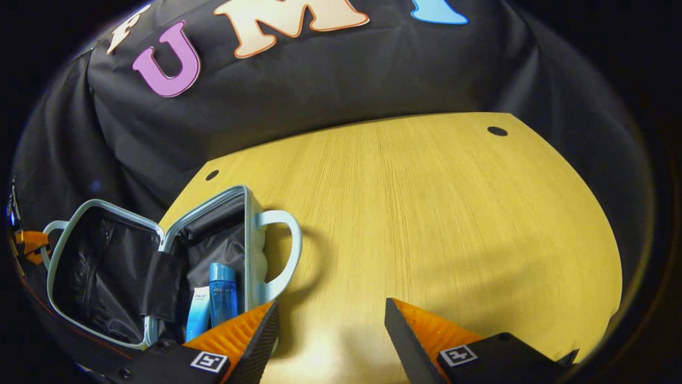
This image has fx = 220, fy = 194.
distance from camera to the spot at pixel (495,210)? It's roughly 280 millimeters from the lens.
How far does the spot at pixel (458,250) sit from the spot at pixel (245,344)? roughly 274 millimeters
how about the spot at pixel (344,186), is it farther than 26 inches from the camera No.
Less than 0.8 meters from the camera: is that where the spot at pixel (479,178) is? Yes.
